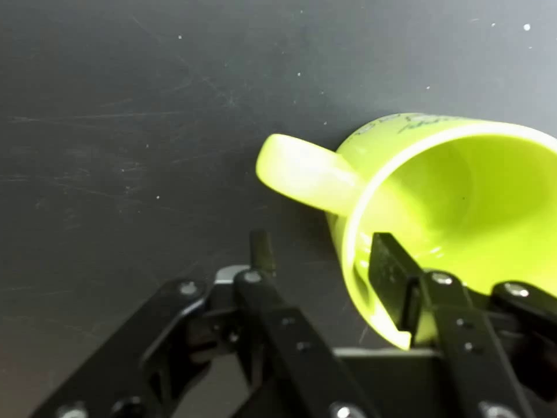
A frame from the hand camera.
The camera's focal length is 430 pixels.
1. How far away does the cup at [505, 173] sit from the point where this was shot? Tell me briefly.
Depth: 18.8cm.
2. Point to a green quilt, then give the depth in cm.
I can't spot any green quilt.
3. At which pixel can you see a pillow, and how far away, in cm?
I can't see the pillow here.
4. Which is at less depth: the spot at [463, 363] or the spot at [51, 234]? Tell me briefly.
The spot at [463, 363].
